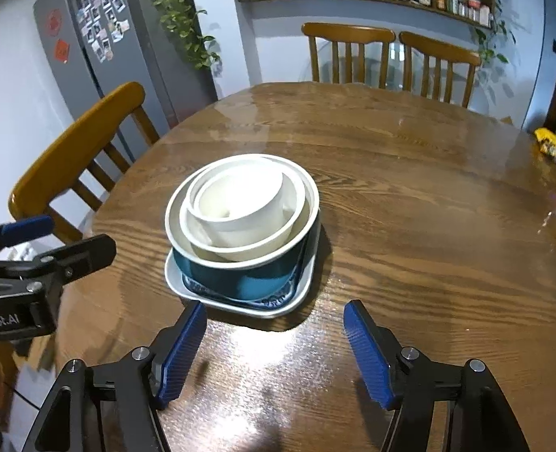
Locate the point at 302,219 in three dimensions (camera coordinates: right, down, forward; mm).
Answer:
(20, -5, 200)

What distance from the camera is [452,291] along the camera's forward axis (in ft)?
0.668

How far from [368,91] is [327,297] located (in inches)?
21.02

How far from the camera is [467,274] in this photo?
0.212 meters

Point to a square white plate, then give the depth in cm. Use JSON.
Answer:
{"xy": [181, 283], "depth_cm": 22.4}

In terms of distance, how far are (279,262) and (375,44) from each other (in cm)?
128.2

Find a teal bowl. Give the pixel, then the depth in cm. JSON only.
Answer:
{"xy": [238, 281], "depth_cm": 19.1}

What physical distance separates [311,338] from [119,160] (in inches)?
22.00

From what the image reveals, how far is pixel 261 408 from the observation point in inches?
6.35

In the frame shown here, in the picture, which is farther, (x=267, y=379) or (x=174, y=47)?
(x=174, y=47)

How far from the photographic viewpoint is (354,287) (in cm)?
22.3

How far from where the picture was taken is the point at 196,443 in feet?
0.462

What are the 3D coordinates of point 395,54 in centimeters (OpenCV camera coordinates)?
(59.7, -88.9, 95.8)

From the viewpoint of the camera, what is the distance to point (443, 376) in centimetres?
6.3

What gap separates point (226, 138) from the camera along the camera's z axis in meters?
0.425

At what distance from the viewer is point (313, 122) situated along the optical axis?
43.0 centimetres

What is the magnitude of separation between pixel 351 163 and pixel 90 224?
1.401ft

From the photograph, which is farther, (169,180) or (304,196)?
(169,180)

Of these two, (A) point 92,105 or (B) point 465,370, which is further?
(A) point 92,105
